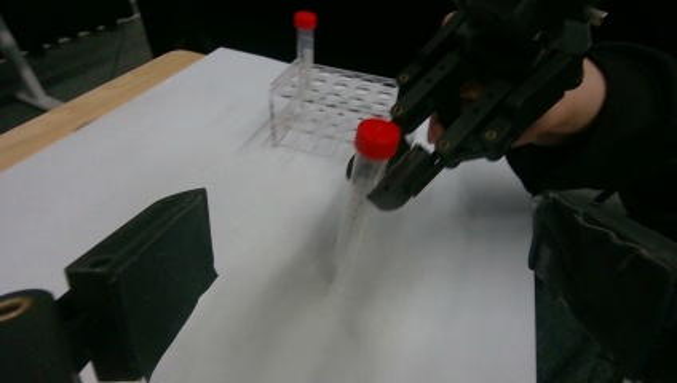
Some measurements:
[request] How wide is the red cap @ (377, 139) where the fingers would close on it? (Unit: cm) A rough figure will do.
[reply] 2 centimetres
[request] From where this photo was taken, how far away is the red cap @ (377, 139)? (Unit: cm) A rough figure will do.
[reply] 16 centimetres
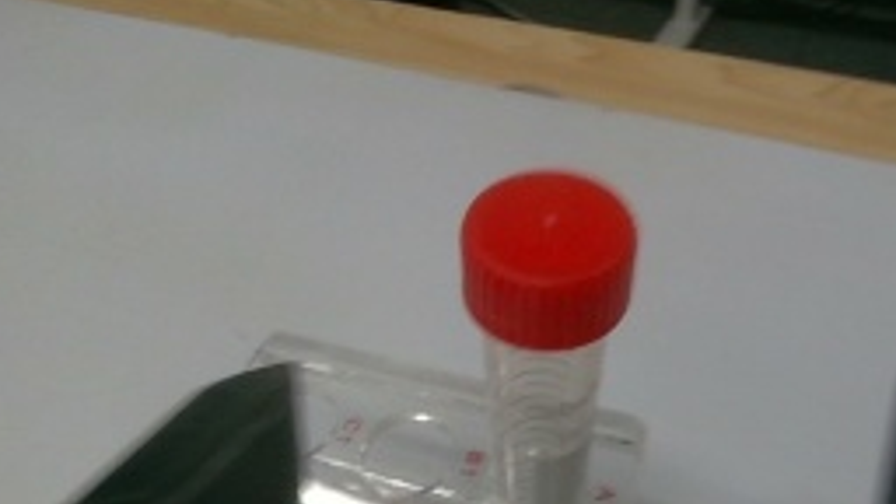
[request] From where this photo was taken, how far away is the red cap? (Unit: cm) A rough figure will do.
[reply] 9 centimetres
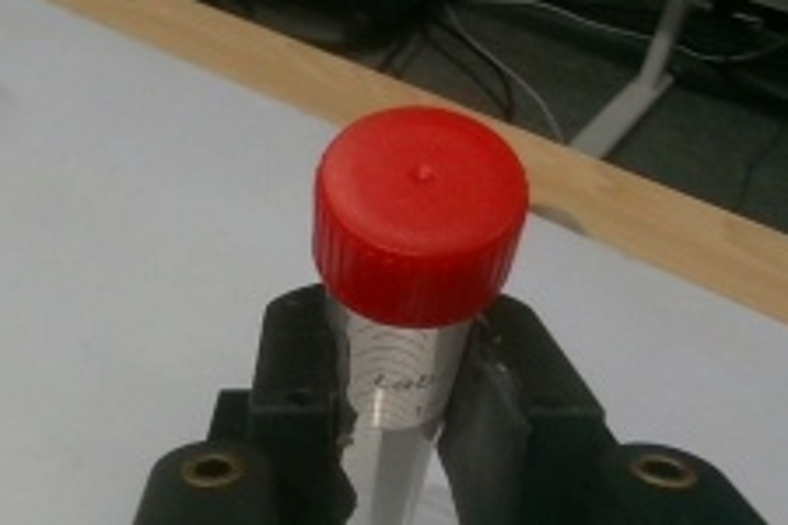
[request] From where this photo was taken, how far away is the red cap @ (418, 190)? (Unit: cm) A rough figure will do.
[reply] 7 centimetres
